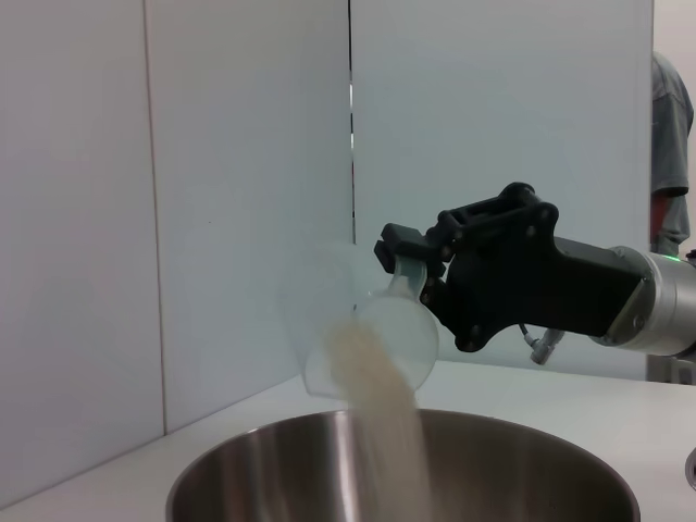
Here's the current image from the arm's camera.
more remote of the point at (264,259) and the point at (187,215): the point at (264,259)
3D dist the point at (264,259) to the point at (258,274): 0.023 m
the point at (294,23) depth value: 0.866 m
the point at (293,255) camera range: 0.868 m
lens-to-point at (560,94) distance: 0.854 m
